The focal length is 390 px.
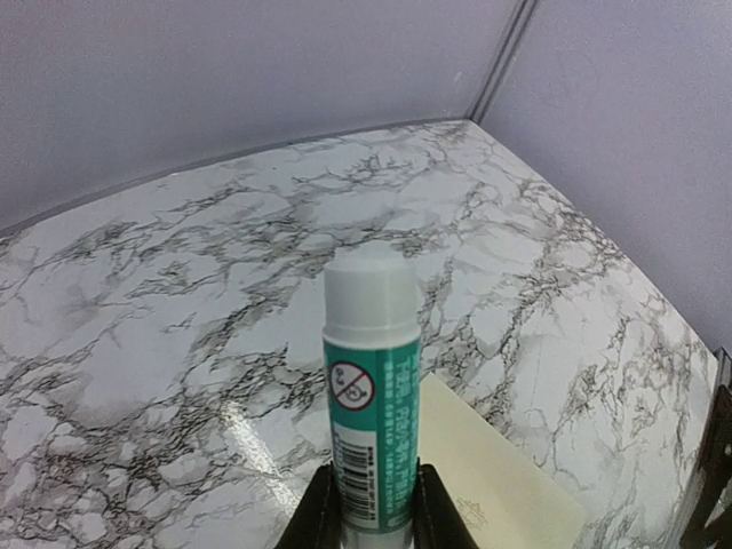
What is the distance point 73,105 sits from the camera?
29.7 cm

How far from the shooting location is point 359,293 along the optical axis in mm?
70

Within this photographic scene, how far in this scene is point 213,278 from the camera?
0.354m

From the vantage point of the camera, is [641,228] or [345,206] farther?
[641,228]

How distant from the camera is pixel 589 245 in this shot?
579mm

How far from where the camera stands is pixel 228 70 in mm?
399

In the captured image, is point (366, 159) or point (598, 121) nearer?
point (366, 159)

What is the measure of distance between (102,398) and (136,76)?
331 millimetres

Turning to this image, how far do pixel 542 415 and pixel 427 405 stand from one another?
0.129 metres

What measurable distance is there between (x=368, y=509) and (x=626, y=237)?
0.765 meters

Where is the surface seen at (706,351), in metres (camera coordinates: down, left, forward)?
(0.124, -0.595, 0.504)

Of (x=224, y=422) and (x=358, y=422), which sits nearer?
(x=358, y=422)

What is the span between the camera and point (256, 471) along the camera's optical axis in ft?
0.846

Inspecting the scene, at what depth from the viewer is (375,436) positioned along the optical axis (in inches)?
2.86

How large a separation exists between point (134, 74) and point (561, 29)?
0.724 m

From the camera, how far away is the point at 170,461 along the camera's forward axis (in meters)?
0.242

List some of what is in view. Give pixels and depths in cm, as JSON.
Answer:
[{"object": "tube", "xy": [368, 389], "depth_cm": 7.1}, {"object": "envelope", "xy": [504, 475], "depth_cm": 30.1}]

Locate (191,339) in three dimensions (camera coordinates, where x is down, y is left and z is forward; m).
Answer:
(0.050, 0.158, 0.310)
